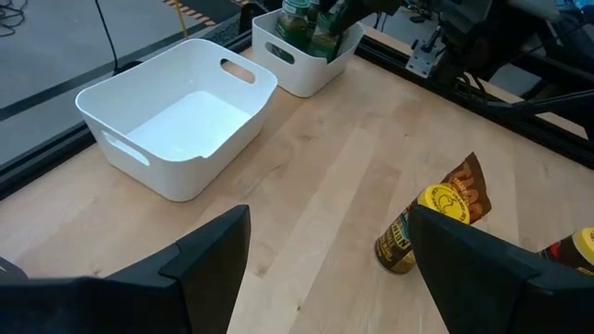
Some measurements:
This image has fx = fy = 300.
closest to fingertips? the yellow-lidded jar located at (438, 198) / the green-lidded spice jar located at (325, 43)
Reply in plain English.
Considering the yellow-lidded jar located at (438, 198) and the green-lidded spice jar located at (325, 43), the one nearest the gripper tips turns out to be the yellow-lidded jar.
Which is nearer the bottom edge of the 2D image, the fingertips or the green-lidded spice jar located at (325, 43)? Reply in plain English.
The fingertips are closer to the bottom edge than the green-lidded spice jar located at (325, 43).
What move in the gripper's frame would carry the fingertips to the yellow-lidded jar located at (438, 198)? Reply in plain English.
In the end effector's own frame, reaching the yellow-lidded jar located at (438, 198) takes a move of 11.9 cm right, 6.5 cm down and 15.8 cm forward.
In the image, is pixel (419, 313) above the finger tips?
No.
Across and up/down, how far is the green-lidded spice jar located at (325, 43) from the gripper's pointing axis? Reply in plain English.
The alignment correction needed for the green-lidded spice jar located at (325, 43) in the gripper frame is 3.1 cm right and 8.4 cm up.
